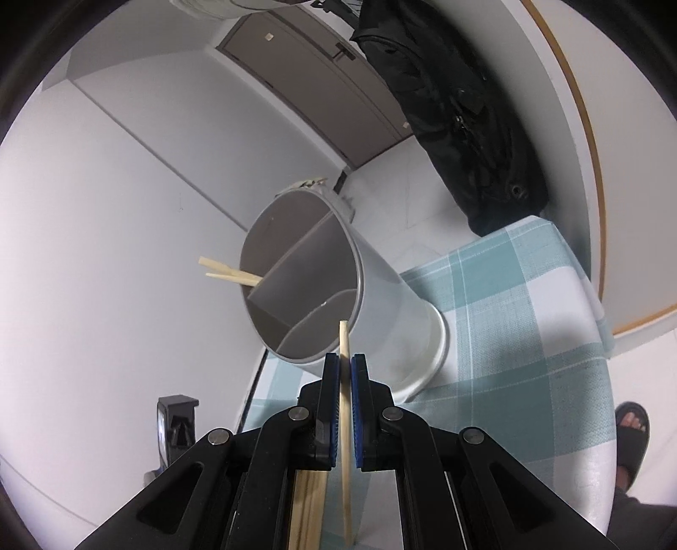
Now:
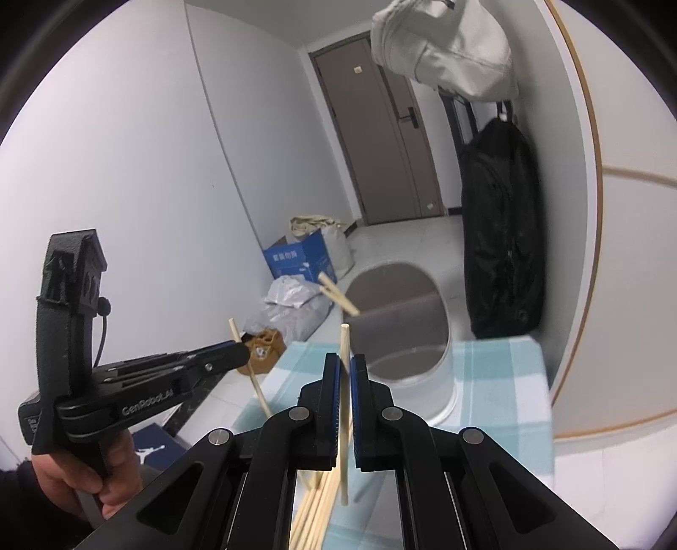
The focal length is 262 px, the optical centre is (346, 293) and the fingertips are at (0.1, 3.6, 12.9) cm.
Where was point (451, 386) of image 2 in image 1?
[436, 321]
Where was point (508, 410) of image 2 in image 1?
[526, 334]
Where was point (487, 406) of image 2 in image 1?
[494, 336]
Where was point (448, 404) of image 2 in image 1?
[440, 347]
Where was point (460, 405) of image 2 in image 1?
[456, 345]
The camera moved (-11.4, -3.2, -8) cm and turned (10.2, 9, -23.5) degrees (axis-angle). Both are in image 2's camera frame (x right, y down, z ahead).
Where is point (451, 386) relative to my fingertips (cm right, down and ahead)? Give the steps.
In image 1: (436, 321)
Lens distortion: too large to triangulate
Depth ≈ 26.9 cm
Right of the camera ≈ 12.0 cm
Down from the camera ≈ 10.6 cm
From the fingertips = (right, down, depth) - fingertips = (12.0, 10.6, 26.9) - (0.1, 3.6, 12.9) = (11.9, 7.0, 14.0) cm
Between the fingers? no
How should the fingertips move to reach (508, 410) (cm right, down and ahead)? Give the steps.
In image 1: (526, 334)
Lens distortion: too large to triangulate
Depth ≈ 24.8 cm
Right of the camera ≈ 19.5 cm
Down from the camera ≈ 14.1 cm
From the fingertips = (right, down, depth) - fingertips = (19.5, 14.1, 24.8) - (0.1, 3.6, 12.9) = (19.4, 10.5, 11.9) cm
Between the fingers? no
